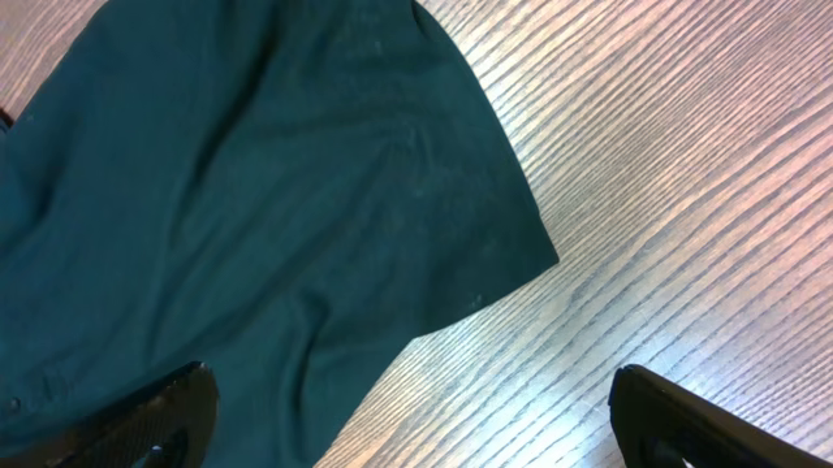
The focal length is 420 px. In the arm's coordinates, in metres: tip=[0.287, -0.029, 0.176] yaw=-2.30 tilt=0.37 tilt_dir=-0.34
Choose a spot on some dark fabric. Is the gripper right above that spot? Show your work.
Dark fabric: at (270, 209)
Where the gripper would land: (456, 261)
Gap right in the picture ≈ -0.130 m
Gap up in the picture ≈ 0.033 m
Picture right, in the arm's axes = (cos(yaw), sin(yaw)) = (cos(-2.30), sin(-2.30)) = (-0.666, -0.746)
Picture up, in the arm's axes = (-sin(yaw), cos(yaw)) = (0.746, -0.666)
Move = gap right · picture right + gap up · picture up = -0.130 · (-0.666, -0.746) + 0.033 · (0.746, -0.666) = (0.111, 0.075) m
Goal = tip + move = (0.287, -0.029) + (0.111, 0.075) = (0.398, 0.046) m
Distance to move = √(0.111² + 0.075²) = 0.134 m
Lined up (within 0.02 m)? 0.134 ≥ 0.02, so no
